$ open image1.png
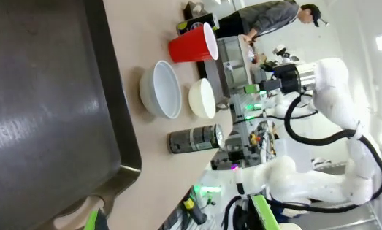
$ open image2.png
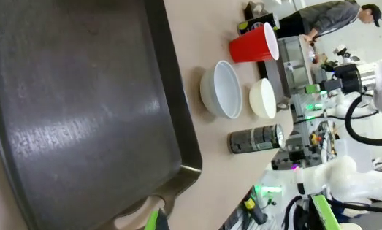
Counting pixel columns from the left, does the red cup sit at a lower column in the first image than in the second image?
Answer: yes
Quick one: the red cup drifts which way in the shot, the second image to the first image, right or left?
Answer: left
